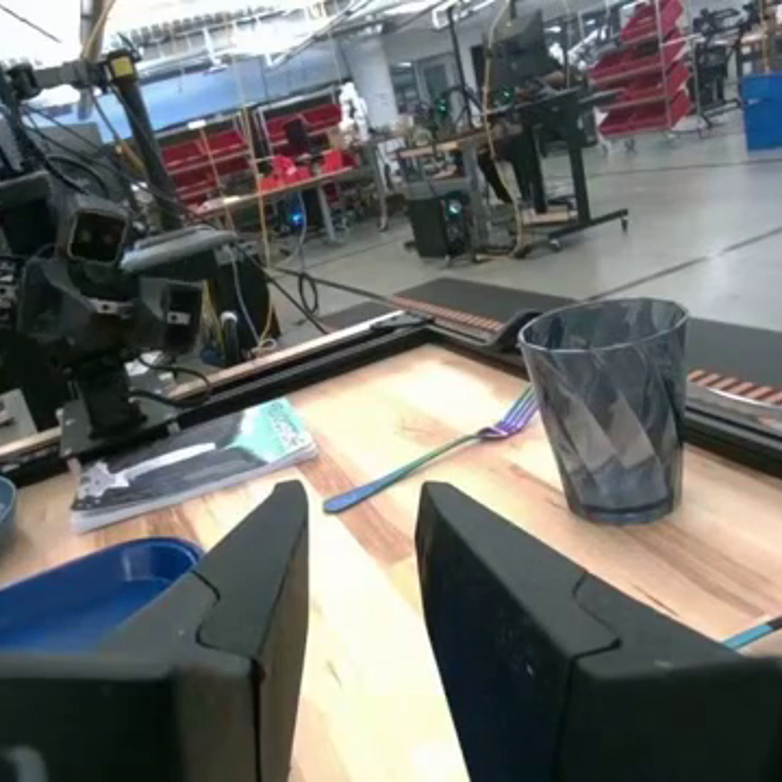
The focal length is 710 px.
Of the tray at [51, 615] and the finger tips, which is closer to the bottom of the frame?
the tray at [51, 615]
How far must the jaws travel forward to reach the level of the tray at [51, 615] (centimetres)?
about 29.7 centimetres
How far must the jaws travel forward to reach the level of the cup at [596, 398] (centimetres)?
about 26.2 centimetres
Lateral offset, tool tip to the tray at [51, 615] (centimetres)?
18.0 centimetres left
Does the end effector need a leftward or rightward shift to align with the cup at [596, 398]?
right
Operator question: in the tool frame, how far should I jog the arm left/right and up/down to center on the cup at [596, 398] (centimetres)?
14.8 centimetres right; 7.8 centimetres down
